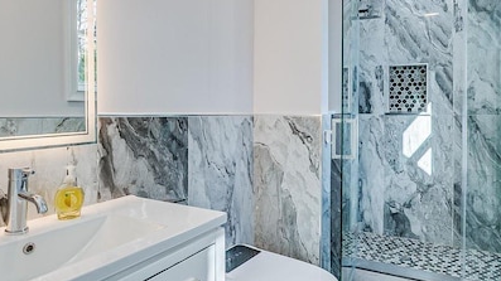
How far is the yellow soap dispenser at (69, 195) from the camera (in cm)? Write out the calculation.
Edges: (68, 164), (68, 219)
Physical size ≈ 16.7 cm
Apparent size = 219 - 164 = 55 px
Focal length ≈ 360 px
Distance from the camera = focal length * physical size / apparent size = 360 * 16.7 / 55 = 109.3 cm
